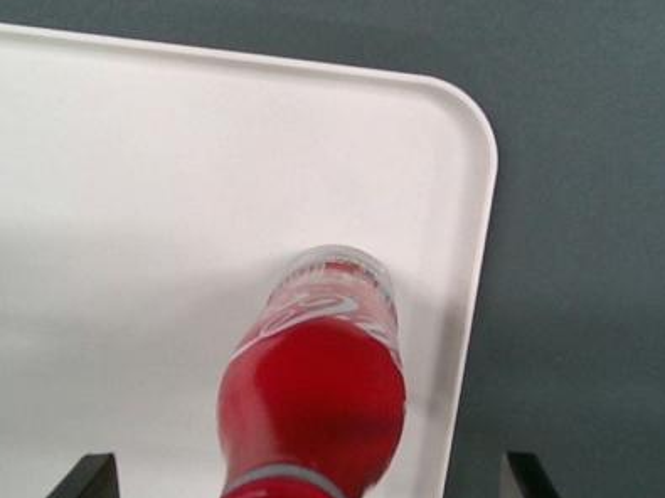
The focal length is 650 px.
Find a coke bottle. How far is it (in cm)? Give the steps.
Pixel: (313, 409)
Edge pixels: (219, 440), (386, 469)
Size in pixels = √((386 − 219)² + (469 − 440)²) = 169 px
Physical size ≈ 4.0 cm
Depth = focal length × physical size / size in pixels = 650 × 4.0 / 169 = 15.4 cm
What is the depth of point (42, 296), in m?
0.292
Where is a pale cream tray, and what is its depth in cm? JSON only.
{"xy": [51, 177], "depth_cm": 28.3}
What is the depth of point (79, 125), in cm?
28.0
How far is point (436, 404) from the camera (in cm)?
29.6
